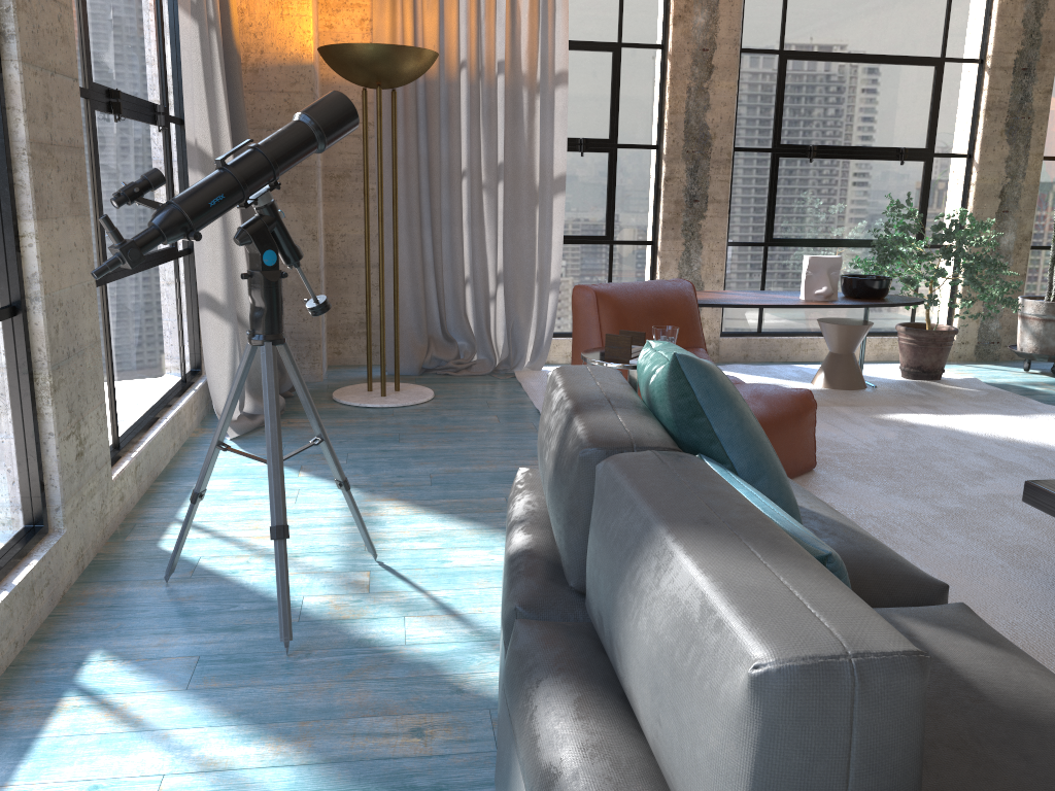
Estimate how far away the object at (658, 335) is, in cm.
306.4
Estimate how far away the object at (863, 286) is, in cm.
563.1
